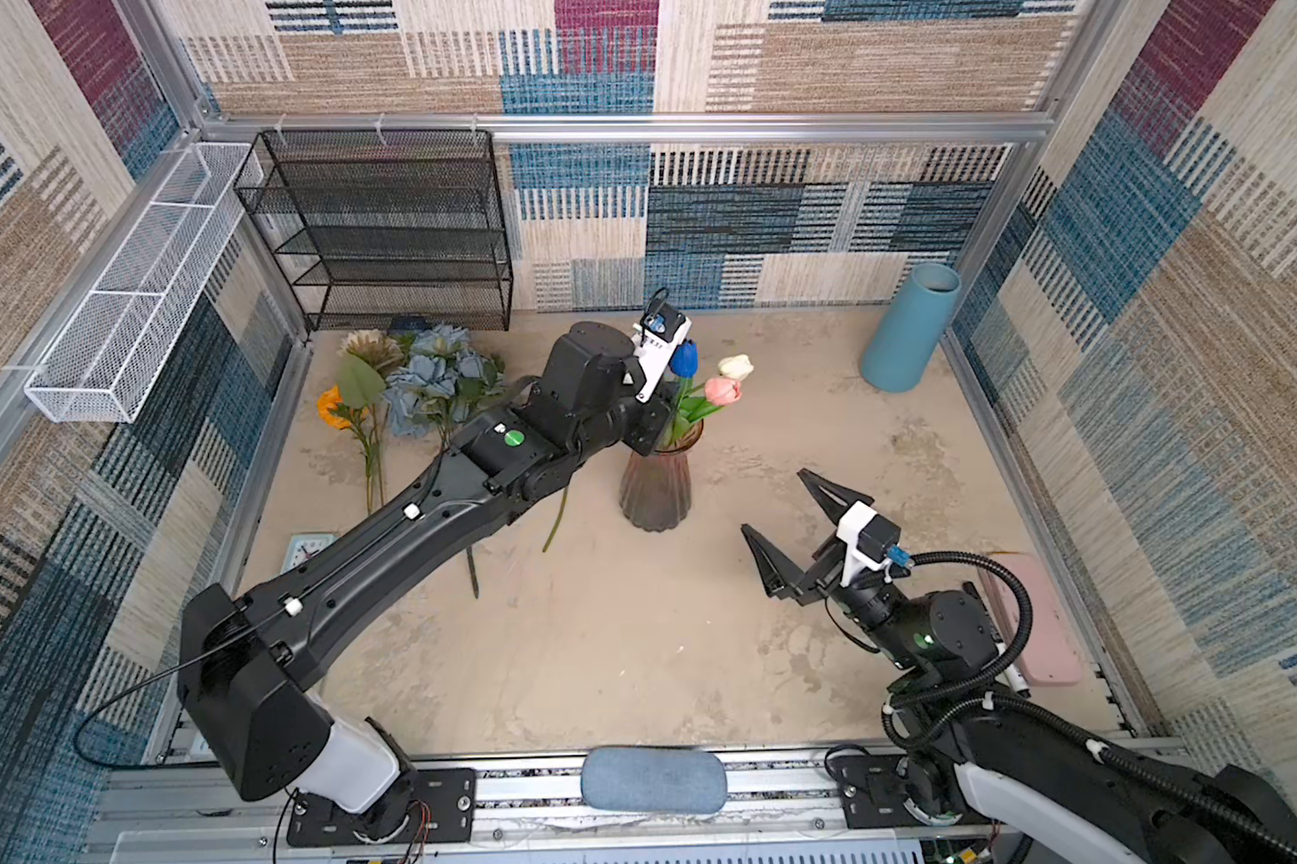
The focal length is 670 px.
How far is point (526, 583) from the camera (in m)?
0.92
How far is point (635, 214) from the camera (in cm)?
113.0
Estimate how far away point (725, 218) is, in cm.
114.1
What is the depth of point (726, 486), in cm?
101.3
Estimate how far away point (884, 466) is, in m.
1.04
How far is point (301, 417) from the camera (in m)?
1.10
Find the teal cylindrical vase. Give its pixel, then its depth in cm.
(906, 348), 105.8 cm
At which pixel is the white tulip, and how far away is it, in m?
(736, 366), 0.839 m
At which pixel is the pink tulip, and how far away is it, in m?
(718, 391), 0.749 m
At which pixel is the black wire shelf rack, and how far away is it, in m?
(359, 223), 1.123 m
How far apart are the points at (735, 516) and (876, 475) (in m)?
0.23
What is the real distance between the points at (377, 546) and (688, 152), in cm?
79.8
